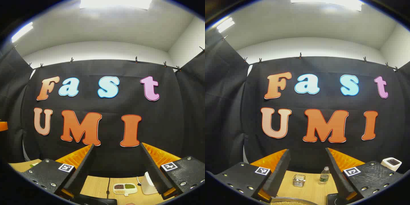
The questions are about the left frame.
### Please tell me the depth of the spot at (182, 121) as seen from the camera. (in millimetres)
526 millimetres.

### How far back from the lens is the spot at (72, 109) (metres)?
0.692 metres.

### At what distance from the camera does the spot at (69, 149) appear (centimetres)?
61.2 centimetres.

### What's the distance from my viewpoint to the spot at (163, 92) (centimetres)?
63.6 centimetres.

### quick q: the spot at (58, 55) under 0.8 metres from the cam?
No.

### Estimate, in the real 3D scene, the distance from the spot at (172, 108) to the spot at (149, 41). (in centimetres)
164.9 centimetres.

